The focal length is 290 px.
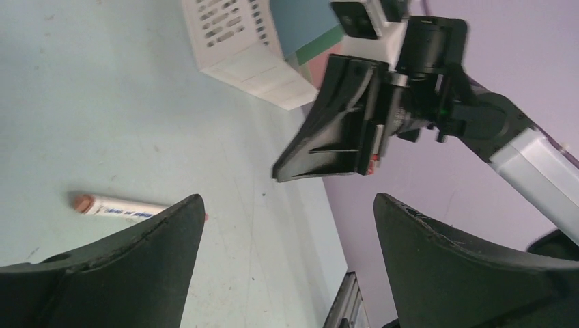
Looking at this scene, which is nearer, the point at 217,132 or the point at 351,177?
the point at 217,132

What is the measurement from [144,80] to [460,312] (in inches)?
11.75

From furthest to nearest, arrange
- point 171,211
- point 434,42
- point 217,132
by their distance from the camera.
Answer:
point 217,132 → point 434,42 → point 171,211

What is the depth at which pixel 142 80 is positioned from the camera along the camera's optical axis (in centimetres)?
27.6

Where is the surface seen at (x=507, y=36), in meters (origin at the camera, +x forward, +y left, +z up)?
(0.676, -0.505, 0.299)

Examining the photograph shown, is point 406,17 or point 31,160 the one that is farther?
point 406,17

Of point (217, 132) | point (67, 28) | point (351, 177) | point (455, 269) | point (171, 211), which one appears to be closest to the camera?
point (455, 269)

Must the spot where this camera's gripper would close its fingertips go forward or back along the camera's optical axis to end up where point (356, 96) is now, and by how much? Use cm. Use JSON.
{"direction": "forward", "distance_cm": 9.3}

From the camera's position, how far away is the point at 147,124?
0.874 ft

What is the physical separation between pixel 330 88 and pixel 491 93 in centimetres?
16.5

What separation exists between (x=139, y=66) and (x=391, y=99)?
23.4 centimetres

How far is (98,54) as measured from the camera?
0.780 feet

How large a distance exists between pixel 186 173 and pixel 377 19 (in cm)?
22.5

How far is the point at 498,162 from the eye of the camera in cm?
30.4

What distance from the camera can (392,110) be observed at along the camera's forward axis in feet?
0.83

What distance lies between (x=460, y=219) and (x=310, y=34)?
0.59 m

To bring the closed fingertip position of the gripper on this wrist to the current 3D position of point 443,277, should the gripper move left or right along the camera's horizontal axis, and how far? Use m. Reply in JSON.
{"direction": "right", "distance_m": 0.045}

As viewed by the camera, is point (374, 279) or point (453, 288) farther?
point (374, 279)

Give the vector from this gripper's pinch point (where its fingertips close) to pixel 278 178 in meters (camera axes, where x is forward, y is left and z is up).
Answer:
(0.092, 0.008, 0.007)

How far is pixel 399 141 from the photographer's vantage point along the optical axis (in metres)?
0.77

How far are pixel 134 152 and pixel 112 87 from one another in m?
0.06

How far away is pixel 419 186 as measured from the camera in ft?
2.47

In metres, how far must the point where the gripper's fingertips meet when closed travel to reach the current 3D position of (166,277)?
0.07

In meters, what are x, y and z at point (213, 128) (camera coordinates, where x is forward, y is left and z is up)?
(0.365, 0.096, 0.046)

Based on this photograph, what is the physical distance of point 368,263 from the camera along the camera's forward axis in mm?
805

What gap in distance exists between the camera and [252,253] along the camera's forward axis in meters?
0.37

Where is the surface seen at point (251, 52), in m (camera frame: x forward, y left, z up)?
(0.364, 0.049, 0.140)
